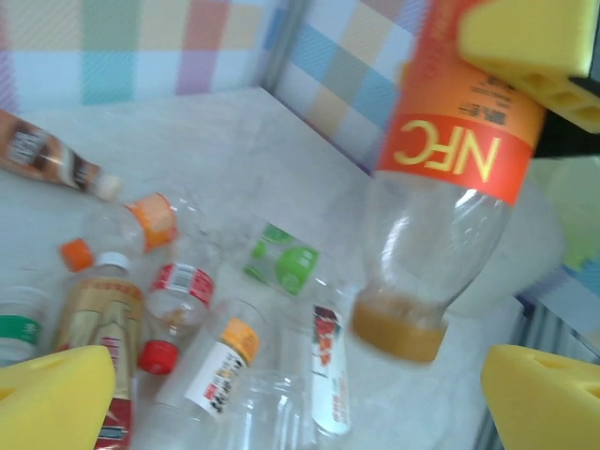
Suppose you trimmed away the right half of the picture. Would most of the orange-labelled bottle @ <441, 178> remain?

No

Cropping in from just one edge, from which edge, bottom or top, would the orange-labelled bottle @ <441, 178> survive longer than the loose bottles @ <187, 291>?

Bottom

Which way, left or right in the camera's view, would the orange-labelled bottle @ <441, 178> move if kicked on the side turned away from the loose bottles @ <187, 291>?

Left

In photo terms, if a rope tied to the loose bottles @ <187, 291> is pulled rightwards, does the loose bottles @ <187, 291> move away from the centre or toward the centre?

Toward the centre

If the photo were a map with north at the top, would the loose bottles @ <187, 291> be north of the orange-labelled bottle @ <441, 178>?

No

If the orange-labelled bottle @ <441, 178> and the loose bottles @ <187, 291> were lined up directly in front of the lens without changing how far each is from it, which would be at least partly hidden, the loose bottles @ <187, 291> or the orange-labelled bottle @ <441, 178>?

The loose bottles

